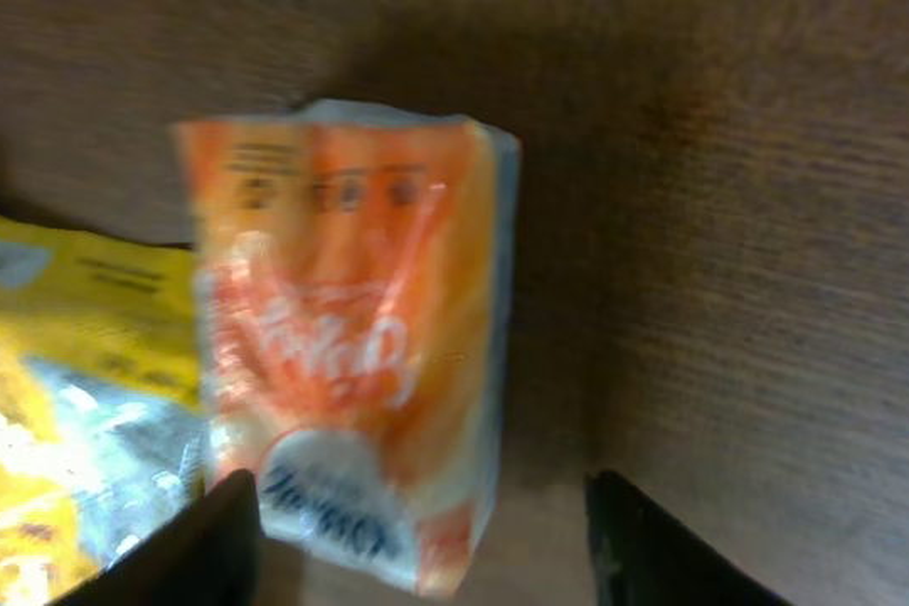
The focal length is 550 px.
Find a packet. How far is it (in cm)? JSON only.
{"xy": [356, 192], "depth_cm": 7.6}
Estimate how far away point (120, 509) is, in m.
0.134
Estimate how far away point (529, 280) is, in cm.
9.8
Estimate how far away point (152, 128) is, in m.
0.123
